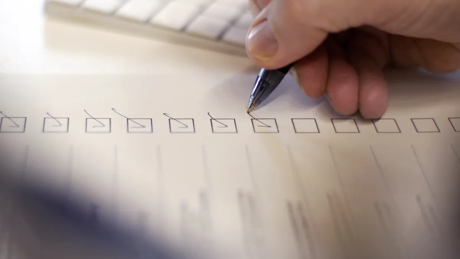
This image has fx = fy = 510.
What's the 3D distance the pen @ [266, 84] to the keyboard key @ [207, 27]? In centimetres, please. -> 4.4
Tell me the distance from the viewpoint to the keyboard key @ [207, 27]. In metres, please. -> 0.216
